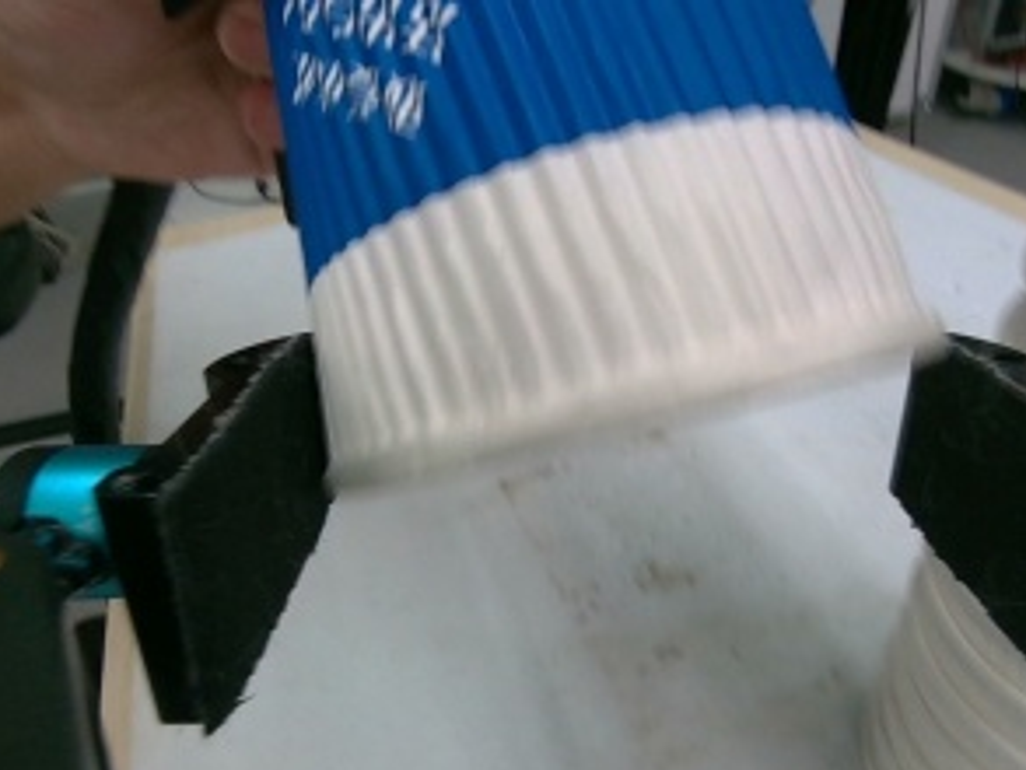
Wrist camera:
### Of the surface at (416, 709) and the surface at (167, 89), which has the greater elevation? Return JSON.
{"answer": "surface at (167, 89)"}

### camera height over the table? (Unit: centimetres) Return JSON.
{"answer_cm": 21.0}

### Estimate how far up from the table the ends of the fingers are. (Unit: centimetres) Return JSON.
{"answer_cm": 13.3}

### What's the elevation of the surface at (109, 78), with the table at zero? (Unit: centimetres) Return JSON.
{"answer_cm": 16.6}

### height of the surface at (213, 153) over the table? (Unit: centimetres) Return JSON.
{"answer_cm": 14.4}

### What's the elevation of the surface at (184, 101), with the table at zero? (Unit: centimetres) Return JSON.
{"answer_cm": 15.9}

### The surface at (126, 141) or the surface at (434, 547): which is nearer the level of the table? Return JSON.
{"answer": "surface at (434, 547)"}

